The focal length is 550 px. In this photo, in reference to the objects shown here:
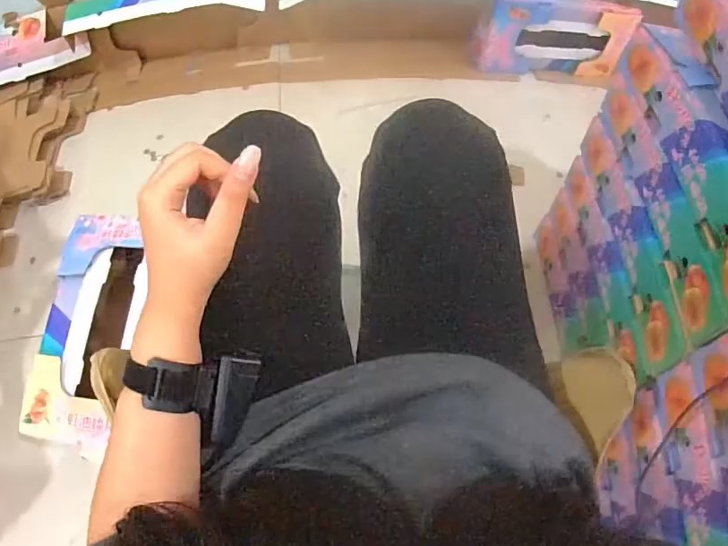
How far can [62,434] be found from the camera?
0.71m

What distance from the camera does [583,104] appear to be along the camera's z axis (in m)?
1.32

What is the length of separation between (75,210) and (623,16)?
1.38 meters

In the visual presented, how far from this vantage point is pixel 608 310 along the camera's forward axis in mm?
817

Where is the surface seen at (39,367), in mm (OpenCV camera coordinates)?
(-510, 128, 745)

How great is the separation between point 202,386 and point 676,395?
0.60 metres

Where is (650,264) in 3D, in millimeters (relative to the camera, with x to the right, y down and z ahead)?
(394, -25, 689)

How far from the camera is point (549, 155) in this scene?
1.31 metres

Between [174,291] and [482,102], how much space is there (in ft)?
3.85

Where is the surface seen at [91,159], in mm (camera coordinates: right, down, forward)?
(-648, -298, 1193)

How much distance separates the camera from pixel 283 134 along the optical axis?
1.620 ft

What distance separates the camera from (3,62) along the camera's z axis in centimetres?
116.5

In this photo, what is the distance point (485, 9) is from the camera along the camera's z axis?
3.880ft

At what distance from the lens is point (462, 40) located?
4.270 ft

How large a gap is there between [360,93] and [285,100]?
0.600 feet

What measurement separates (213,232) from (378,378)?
0.19 metres

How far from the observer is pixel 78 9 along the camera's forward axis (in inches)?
42.95

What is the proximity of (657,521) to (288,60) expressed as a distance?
1304 millimetres
